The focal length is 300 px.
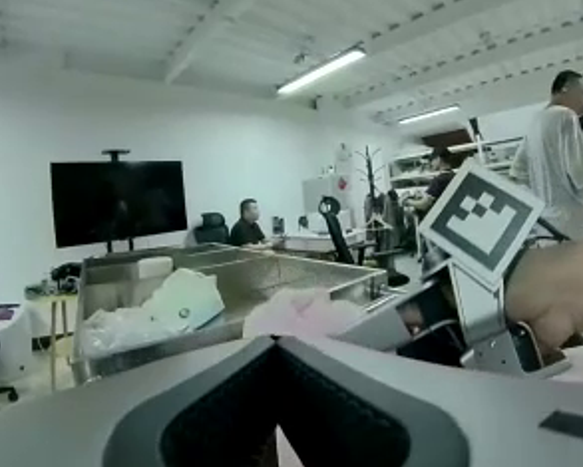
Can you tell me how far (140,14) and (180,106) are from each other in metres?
1.297

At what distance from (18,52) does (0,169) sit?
119.5cm

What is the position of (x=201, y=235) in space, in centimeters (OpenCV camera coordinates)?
(-101.7, 3.6, 335.7)

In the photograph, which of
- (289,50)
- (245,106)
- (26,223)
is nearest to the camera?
(26,223)

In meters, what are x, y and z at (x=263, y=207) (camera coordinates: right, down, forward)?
(-0.388, -0.357, 4.164)

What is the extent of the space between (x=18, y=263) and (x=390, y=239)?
147.29 inches

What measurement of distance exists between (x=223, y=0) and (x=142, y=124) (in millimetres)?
1662

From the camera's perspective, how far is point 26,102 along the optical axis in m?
2.113

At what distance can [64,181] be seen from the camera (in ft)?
6.869

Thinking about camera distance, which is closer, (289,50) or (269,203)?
(289,50)

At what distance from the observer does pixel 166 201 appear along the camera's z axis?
9.202ft

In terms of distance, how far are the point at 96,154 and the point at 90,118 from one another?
38.7 cm

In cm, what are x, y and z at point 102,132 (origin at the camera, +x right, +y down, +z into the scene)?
(-197.5, -100.8, 267.9)

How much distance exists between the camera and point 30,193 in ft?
7.412

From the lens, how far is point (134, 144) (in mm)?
2924

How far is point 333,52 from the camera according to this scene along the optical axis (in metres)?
3.230

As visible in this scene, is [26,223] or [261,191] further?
[261,191]

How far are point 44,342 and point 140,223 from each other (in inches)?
58.40

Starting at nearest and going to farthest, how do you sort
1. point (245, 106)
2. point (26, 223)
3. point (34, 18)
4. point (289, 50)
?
1. point (34, 18)
2. point (26, 223)
3. point (289, 50)
4. point (245, 106)

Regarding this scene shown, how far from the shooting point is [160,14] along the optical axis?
206.2 cm

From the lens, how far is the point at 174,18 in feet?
7.115

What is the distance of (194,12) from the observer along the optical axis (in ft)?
6.972

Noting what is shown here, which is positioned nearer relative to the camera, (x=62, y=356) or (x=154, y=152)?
(x=62, y=356)
